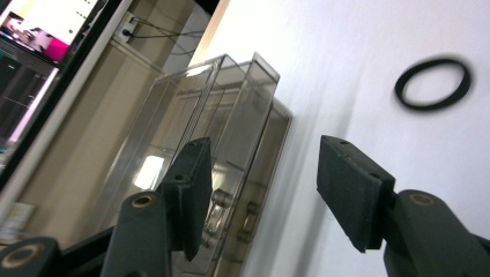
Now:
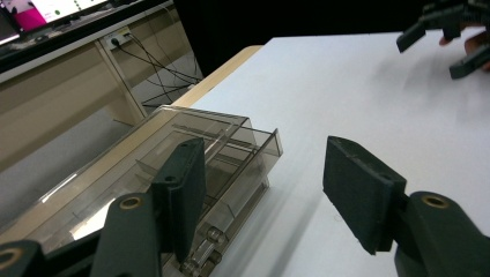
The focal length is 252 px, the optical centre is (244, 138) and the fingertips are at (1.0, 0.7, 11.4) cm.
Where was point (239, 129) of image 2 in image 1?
[220, 72]
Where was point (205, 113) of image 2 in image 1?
[189, 70]
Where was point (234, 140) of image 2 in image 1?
[225, 85]
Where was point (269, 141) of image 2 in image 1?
[251, 71]
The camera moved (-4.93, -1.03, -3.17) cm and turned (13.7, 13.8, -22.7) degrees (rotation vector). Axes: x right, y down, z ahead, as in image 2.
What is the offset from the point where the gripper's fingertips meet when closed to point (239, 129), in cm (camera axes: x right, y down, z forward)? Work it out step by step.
Match in image 1: (220, 72)
Lens distortion: small
Corrected for the turn = (220, 72) rotated by (-13.7, -13.8, 22.7) degrees = (176, 115)
Parallax in x = 176 − 239 = -63 px
Pixels from centre = 176 − 244 = -68 px
Depth = (focal length × move right − pixels from centre × move ahead) / parallax = (252 × (-4.93) − (-68) × (-3.17)) / (-63) = (-1242.36 − 215.56) / (-63) = -1457.92 / (-63) = 23.1 cm
Right of the camera = (x − centre x) × depth / focal length = (239 − 244) × 23.1 / 252 = -0.5 cm
Down from the camera = (y − centre y) × depth / focal length = (129 − 138) × 23.1 / 252 = -0.8 cm
From the fingertips = (right, down, depth) − fingertips = (-0.5, -0.8, 23.1) − (1.0, 0.7, 11.4) = (-1.5, -1.5, 11.7) cm
Between the fingers? no
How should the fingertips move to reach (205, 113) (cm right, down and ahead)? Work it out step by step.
Match in image 1: (189, 70)
Lens distortion: small
Corrected for the turn = (189, 70) rotated by (-13.7, -13.8, 22.7) degrees = (147, 100)
Parallax in x = 147 − 205 = -58 px
Pixels from centre = 147 − 244 = -97 px
Depth = (focal length × move right − pixels from centre × move ahead) / parallax = (252 × (-4.93) − (-97) × (-3.17)) / (-58) = (-1242.36 − 307.49) / (-58) = -1549.85 / (-58) = 26.7 cm
Right of the camera = (x − centre x) × depth / focal length = (205 − 244) × 26.7 / 252 = -4.1 cm
Down from the camera = (y − centre y) × depth / focal length = (113 − 138) × 26.7 / 252 = -2.6 cm
From the fingertips = (right, down, depth) − fingertips = (-4.1, -2.6, 26.7) − (1.0, 0.7, 11.4) = (-5.1, -3.3, 15.3) cm
Between the fingers? no
